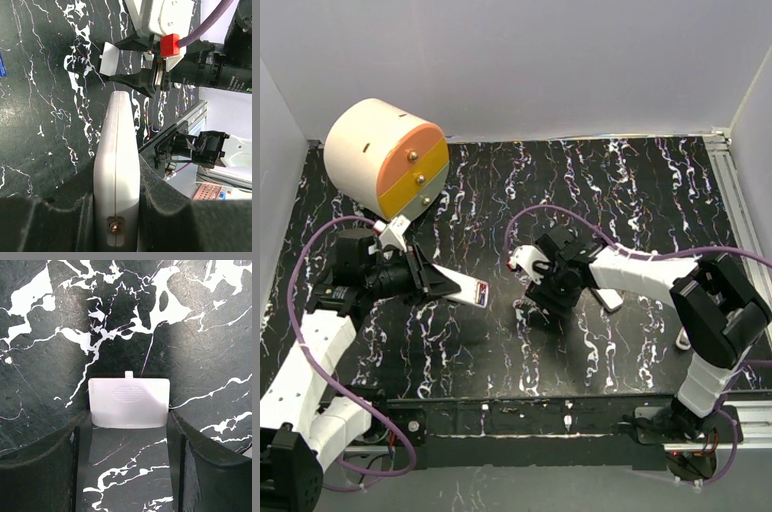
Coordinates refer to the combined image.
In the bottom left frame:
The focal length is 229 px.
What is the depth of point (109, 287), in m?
0.12
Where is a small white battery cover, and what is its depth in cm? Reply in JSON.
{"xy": [129, 402], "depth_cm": 14.0}
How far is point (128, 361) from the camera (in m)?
0.13
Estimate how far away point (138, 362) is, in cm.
13.4
